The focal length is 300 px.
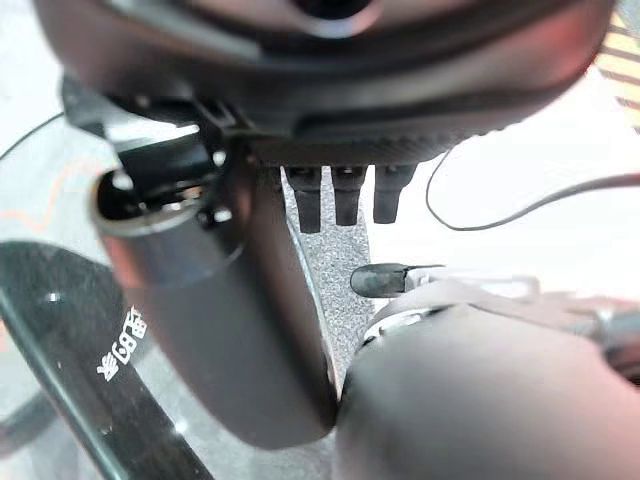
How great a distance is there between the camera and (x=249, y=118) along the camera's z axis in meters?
0.052

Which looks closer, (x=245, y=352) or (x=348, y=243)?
(x=245, y=352)

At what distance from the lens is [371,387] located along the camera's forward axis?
0.302 feet

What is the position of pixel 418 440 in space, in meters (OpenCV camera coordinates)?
(0.024, 0.046, 0.073)

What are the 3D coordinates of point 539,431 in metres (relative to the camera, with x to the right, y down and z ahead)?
(0.049, 0.041, 0.067)

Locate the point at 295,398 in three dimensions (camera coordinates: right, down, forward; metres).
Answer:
(-0.007, 0.040, 0.082)

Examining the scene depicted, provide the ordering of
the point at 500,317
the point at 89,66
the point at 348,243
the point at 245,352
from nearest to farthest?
1. the point at 89,66
2. the point at 245,352
3. the point at 500,317
4. the point at 348,243

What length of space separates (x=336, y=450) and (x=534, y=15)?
0.337 feet

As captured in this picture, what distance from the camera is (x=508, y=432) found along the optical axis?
6.9 cm

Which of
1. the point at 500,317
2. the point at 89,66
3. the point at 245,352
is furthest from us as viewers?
the point at 500,317

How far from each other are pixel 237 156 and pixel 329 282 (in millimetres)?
600

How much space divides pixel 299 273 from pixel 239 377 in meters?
0.029

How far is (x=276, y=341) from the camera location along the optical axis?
6.8 cm

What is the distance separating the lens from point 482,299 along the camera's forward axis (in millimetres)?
133

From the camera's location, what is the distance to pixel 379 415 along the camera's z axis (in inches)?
3.21

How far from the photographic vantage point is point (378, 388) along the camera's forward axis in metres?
0.090

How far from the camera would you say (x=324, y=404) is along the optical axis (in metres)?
0.091

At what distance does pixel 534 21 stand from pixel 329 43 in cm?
2.8

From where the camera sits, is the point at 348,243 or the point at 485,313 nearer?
the point at 485,313

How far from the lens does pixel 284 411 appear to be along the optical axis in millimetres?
83

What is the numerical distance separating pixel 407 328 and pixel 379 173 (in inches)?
2.41

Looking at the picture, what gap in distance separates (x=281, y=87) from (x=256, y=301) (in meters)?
0.039

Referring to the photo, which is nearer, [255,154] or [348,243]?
[255,154]
